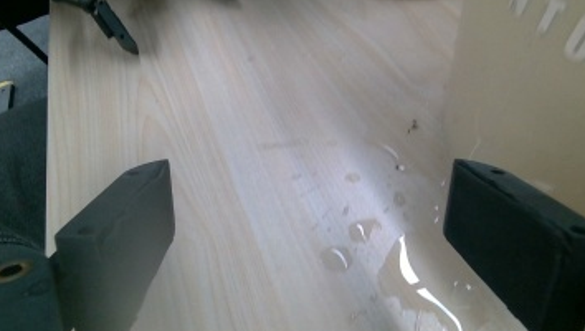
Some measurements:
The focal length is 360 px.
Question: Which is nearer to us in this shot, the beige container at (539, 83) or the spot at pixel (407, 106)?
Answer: beige container at (539, 83)

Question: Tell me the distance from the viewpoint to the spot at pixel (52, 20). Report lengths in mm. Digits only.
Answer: 318

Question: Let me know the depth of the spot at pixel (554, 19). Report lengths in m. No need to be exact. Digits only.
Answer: 0.10

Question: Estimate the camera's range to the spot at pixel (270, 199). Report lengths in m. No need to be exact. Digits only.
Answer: 0.19

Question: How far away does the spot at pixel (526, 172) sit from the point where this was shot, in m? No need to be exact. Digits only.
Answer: 0.14

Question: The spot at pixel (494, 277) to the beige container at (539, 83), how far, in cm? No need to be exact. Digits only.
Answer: 7

